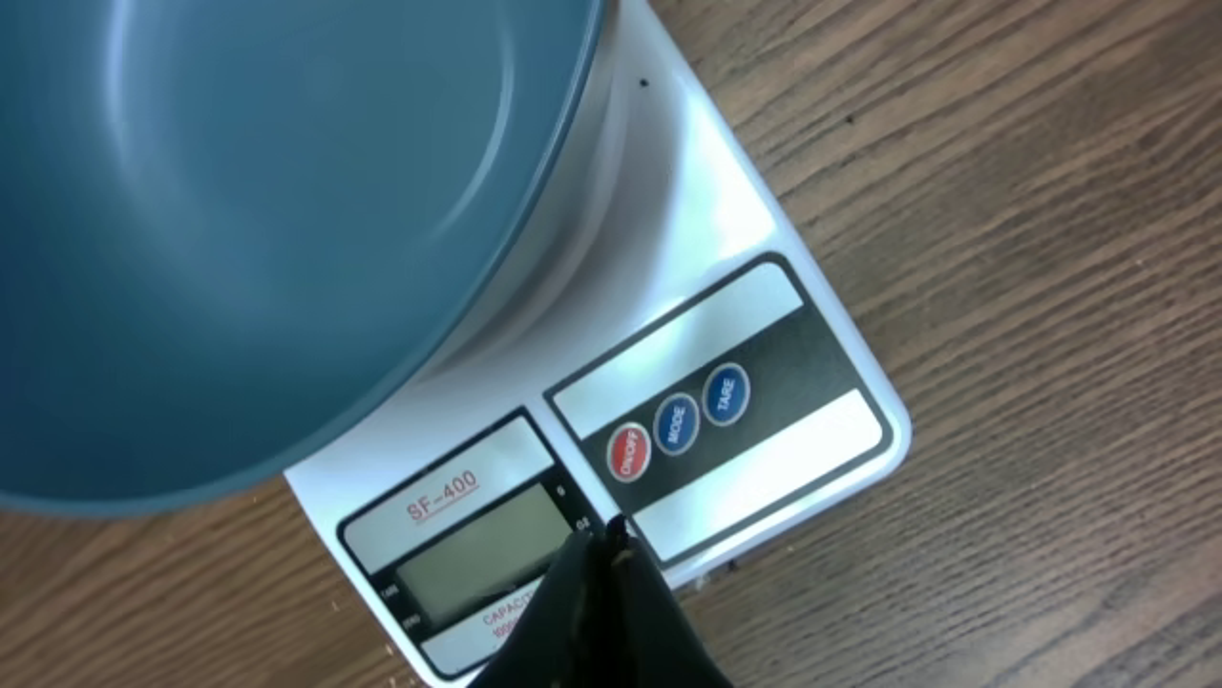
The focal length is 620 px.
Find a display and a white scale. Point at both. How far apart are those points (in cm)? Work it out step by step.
Display: pixel (468, 570), depth ≈ 17.0 cm
White scale: pixel (684, 408), depth ≈ 15.4 cm
Gap across the image ≈ 7.4 cm
Depth gap = 17.0 − 15.4 = 1.6 cm
Distance = √(gap across the image² + depth gap²) = √(7.4² + 1.6²) = 7.6 cm
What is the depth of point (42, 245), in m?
0.137
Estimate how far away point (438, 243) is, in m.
0.141
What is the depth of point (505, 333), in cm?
15.7
